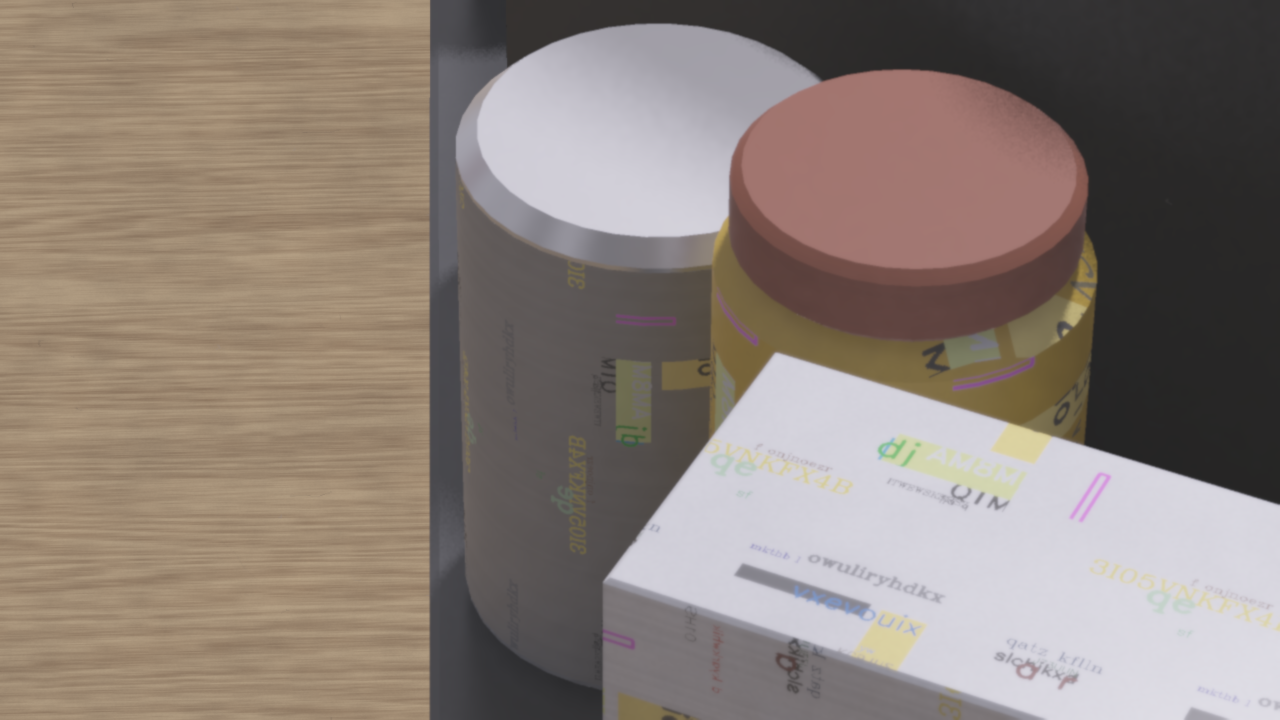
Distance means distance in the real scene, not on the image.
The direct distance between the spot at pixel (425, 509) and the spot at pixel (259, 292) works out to 0.18 meters.
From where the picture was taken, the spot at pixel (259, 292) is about 2.39 meters away.
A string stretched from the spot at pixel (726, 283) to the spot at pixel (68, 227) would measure 1.63 meters.
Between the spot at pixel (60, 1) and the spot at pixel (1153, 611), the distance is 1.91 meters.
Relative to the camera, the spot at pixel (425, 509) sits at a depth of 2.27 meters.
